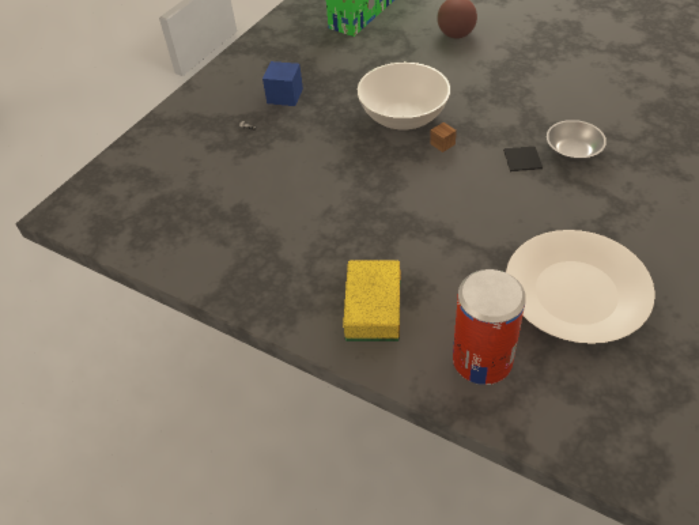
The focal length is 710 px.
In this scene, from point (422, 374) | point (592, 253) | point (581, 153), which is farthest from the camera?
point (581, 153)

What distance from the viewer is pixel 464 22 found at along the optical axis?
3.796 feet

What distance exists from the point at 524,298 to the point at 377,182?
0.354 meters

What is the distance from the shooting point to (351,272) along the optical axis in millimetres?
836

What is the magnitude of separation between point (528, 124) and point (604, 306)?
1.130ft

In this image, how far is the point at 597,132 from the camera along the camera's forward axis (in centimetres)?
99.3

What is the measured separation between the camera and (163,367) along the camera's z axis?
1644 mm

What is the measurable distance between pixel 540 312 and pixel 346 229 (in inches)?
10.70

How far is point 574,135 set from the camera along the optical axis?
1012 millimetres

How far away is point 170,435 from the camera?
5.019 feet

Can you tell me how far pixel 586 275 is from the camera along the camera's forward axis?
0.848 m

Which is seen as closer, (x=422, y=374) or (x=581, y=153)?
(x=422, y=374)

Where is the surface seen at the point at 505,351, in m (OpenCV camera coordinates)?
(0.158, 0.090, 0.717)

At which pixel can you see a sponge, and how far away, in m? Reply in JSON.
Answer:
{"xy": [371, 301], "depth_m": 0.806}

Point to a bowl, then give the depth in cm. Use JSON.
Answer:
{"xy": [403, 94], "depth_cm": 109.5}

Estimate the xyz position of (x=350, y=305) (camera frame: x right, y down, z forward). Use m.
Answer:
(0.001, 0.048, 0.804)

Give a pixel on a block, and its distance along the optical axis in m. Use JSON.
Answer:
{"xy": [442, 136], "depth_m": 0.998}

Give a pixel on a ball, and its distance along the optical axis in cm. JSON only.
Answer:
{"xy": [457, 17], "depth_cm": 115.3}

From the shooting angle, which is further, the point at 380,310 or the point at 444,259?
the point at 444,259

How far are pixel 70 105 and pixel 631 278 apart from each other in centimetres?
200.5

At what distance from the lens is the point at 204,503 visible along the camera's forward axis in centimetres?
142.6
